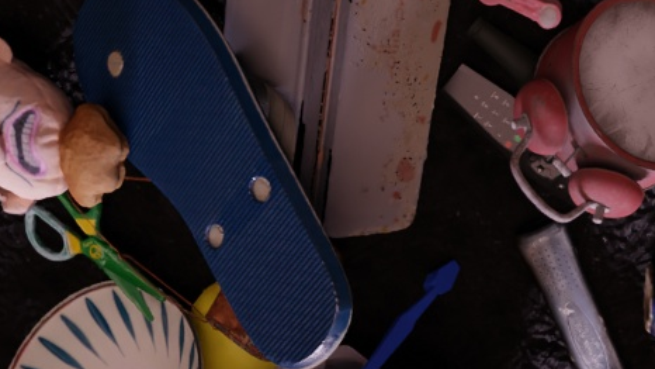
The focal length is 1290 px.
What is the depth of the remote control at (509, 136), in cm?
83.9
